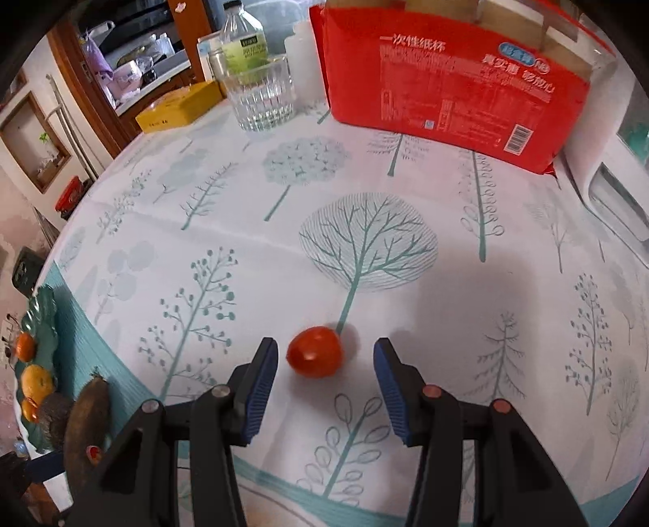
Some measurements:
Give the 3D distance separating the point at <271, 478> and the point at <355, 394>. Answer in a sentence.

The direct distance between the point at <271, 478> and the point at <355, 394> works out to 7.5 cm.

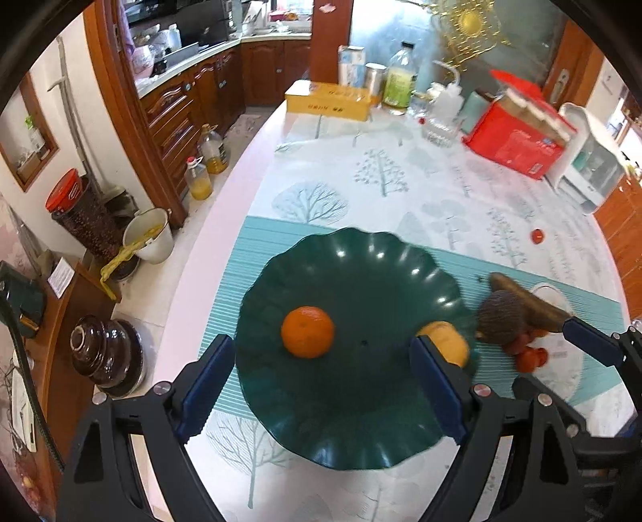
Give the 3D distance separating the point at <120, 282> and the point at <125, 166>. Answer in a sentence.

The direct distance between the point at <120, 282> and the point at <125, 166> works out to 59.7 cm.

